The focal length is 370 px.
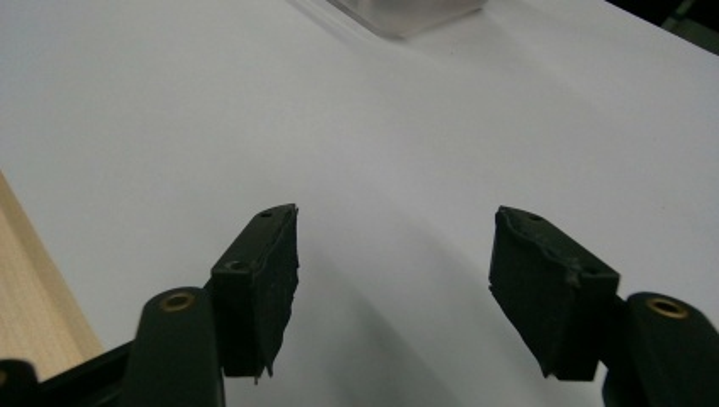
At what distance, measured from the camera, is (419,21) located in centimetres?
27.6

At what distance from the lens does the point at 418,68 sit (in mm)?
243

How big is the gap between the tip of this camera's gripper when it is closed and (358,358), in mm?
52

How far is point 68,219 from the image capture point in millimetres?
140

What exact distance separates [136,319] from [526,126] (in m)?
0.221

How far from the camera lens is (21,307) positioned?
12.8 centimetres

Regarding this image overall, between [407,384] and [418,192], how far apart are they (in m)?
0.086

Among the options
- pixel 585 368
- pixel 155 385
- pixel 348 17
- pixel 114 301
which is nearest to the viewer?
pixel 155 385

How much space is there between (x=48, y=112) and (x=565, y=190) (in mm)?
261

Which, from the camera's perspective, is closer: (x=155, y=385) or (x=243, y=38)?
(x=155, y=385)

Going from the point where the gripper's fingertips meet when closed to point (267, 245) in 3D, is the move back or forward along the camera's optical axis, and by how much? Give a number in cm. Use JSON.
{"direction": "back", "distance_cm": 3.5}

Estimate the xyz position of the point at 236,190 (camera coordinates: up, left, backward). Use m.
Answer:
(0.005, 0.054, -0.162)

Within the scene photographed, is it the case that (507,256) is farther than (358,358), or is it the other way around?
(358,358)

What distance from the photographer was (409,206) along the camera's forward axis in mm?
173

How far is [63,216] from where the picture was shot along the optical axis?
140 millimetres

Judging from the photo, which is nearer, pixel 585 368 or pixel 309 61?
pixel 585 368

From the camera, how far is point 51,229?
0.136 m

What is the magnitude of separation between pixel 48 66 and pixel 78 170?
3.17 inches

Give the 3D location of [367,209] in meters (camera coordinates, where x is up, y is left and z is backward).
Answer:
(-0.003, -0.004, -0.169)

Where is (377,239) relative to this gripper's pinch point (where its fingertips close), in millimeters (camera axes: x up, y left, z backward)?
(-9, 1, -47)

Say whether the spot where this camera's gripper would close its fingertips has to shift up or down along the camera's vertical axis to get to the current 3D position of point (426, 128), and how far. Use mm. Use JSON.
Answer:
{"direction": "up", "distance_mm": 49}

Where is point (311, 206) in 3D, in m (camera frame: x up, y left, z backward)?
(-0.001, 0.021, -0.165)

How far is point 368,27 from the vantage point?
0.263 metres

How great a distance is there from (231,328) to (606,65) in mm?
338

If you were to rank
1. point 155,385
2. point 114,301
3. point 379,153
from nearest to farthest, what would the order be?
point 155,385
point 114,301
point 379,153

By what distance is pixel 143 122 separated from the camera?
178 mm

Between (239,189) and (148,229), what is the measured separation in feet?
0.129
